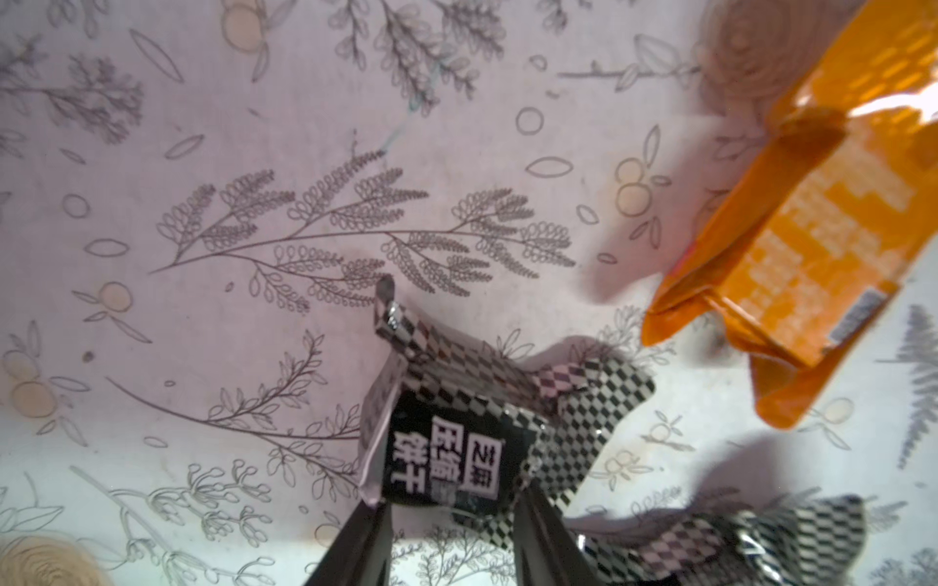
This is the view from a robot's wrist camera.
State the lateral offset of the orange cookie located at (811, 229) with respect to the gripper tips.
right 70 mm
What's the distance from the claw tips to the black checkered cookie located at (446, 457)?
30 mm
The orange cookie located at (811, 229) — depth?
65 mm
